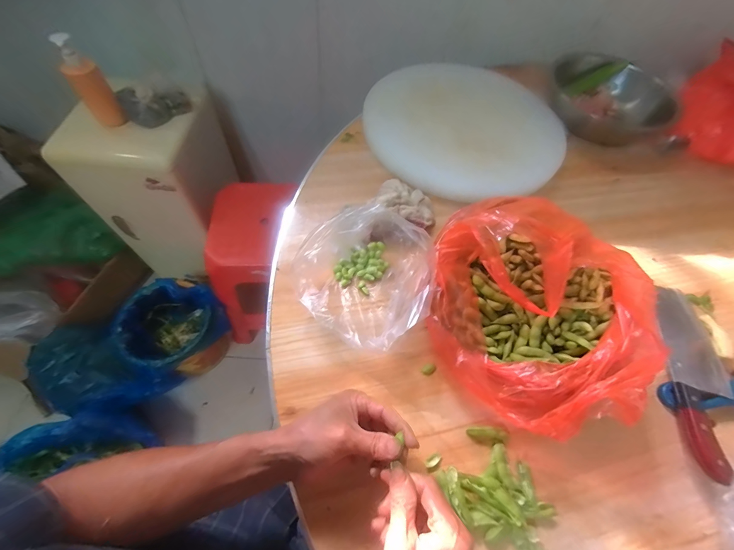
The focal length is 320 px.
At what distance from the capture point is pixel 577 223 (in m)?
0.475

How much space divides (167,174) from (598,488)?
3.571ft

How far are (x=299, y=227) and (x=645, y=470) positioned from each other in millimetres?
587

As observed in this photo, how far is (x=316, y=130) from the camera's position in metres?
1.447

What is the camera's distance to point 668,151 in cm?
71.1

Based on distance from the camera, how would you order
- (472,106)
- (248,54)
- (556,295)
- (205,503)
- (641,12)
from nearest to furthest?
(205,503), (556,295), (472,106), (641,12), (248,54)

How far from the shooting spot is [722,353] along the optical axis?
1.523ft

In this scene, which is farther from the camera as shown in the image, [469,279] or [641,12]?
[641,12]

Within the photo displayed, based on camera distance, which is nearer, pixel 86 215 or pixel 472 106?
pixel 472 106

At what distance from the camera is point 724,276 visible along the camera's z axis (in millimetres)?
557

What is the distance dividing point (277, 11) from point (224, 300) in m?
0.848

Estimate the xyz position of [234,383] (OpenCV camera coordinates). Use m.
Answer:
(-0.450, 0.371, 1.086)

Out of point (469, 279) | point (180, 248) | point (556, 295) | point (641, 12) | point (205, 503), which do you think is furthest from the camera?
point (180, 248)

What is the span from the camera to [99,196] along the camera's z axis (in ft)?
2.765

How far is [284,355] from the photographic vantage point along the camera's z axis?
0.443 metres

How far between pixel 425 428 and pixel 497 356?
137 millimetres

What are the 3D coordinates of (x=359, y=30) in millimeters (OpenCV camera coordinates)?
(-26, -897, 1175)

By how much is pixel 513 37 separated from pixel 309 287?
918 mm

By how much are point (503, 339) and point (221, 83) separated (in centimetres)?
111.0

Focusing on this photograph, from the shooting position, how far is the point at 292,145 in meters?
1.440

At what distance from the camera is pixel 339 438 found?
0.308 metres

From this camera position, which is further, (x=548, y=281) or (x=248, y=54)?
(x=248, y=54)

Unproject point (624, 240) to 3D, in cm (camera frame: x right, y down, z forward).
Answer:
(46.9, -6.3, 58.2)
